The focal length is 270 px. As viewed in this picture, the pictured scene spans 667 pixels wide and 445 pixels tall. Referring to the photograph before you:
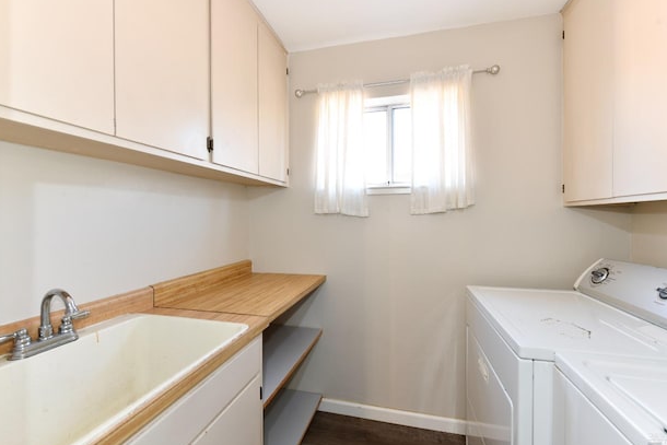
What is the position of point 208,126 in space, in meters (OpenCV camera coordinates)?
(-0.58, -0.45, 1.25)

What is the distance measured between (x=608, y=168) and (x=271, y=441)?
85.3 inches

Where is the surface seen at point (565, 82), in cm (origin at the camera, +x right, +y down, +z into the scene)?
(139, -84, 158)

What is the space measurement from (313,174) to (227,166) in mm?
738

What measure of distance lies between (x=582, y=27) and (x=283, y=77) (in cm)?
178

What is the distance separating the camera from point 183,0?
1097 mm

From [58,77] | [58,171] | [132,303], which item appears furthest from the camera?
[132,303]

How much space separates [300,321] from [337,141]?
53.2 inches

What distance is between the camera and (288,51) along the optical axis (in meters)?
2.01

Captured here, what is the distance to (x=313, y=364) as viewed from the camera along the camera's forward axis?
6.58 feet

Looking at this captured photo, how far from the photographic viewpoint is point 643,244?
1.45 meters

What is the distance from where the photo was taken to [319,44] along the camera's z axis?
1.94 m

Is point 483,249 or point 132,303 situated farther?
point 483,249

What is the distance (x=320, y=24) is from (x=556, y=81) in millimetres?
1510

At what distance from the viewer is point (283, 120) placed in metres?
1.97

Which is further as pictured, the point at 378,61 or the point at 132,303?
the point at 378,61

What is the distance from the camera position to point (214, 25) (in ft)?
4.14

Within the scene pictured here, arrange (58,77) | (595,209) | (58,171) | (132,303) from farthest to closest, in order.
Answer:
(595,209)
(132,303)
(58,171)
(58,77)

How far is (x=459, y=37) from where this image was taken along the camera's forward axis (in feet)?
5.71

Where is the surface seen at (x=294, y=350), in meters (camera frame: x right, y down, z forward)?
(-0.23, 0.77, 1.63)

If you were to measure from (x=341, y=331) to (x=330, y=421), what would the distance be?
60 centimetres

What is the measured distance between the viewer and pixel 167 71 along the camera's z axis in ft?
3.38

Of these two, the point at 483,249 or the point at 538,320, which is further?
the point at 483,249
